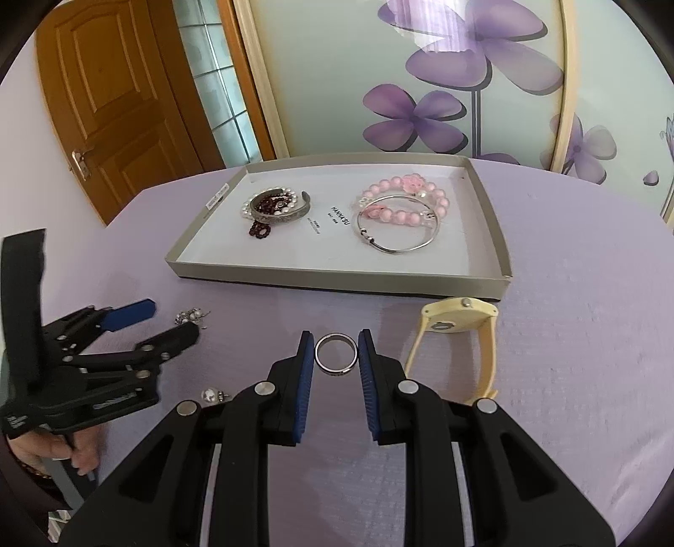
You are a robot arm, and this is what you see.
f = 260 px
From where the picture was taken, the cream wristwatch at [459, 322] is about 13.9 cm away.
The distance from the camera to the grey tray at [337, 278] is 17.7 cm.
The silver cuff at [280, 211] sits 26.9 cm from the camera.
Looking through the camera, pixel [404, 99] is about 52.8 cm away.
